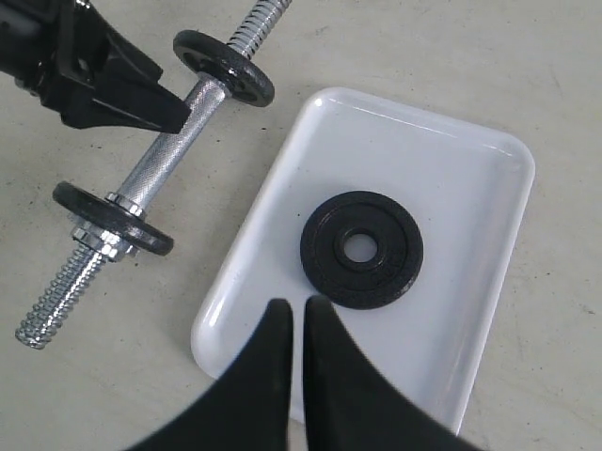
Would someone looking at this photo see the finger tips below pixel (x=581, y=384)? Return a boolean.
False.
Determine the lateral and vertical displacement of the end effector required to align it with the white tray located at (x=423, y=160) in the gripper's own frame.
Right by 108 millimeters, then down by 28 millimeters.
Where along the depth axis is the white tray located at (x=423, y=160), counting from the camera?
393 millimeters.
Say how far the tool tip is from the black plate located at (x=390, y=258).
240 millimeters.
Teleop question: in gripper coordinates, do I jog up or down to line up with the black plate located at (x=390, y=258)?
Down.
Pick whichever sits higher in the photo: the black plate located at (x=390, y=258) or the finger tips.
The black plate located at (x=390, y=258).
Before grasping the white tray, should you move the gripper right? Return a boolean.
True
